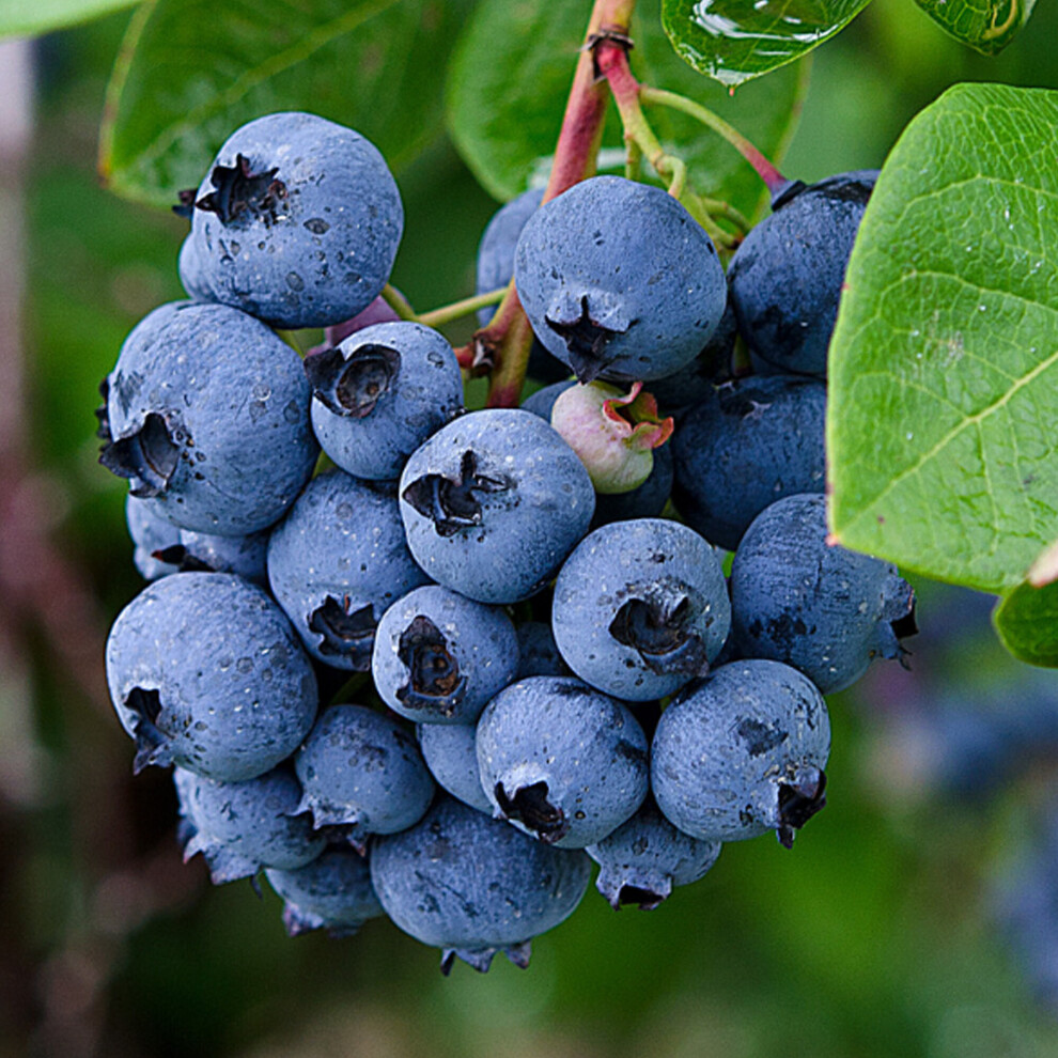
What's the minimum gripper opening that fits around the cluster of blueberries at [478, 549]?
Answer:
54mm.
Before I do anything, I need to know how wide the blueberry at [208, 419] is.
Answer:
15mm.
The blueberry stem at [649, 138] width?
Answer:
2mm.
